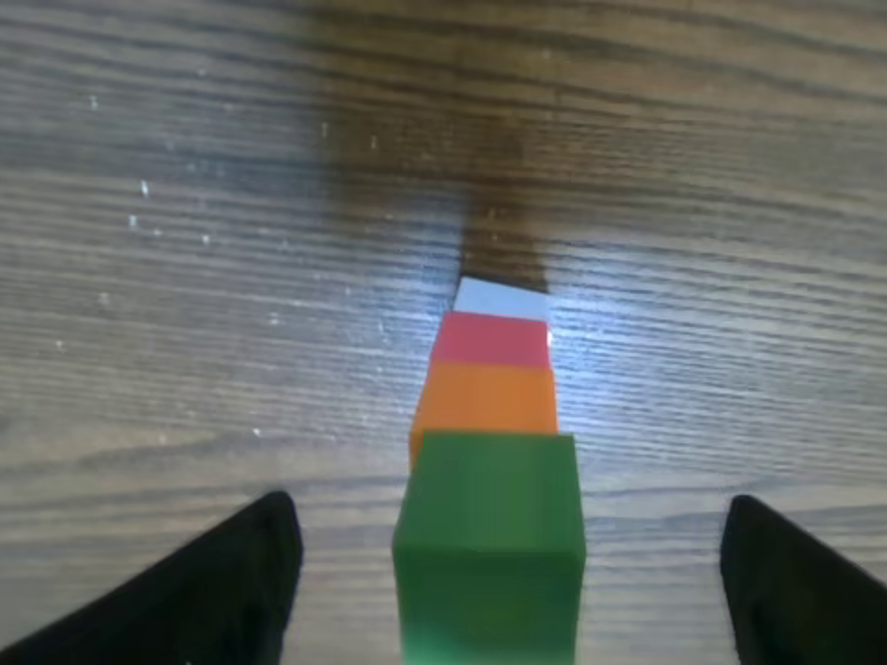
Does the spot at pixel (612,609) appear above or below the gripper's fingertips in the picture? below
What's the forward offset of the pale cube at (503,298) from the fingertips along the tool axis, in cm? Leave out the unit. 8.1
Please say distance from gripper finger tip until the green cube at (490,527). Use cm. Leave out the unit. 1.0
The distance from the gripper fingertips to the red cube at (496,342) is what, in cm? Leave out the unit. 4.8
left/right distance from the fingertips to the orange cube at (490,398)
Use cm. left: 0.4
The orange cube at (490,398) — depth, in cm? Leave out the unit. 11.9
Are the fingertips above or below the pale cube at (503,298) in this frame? below
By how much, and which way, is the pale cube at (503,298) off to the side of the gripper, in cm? left: 0.3
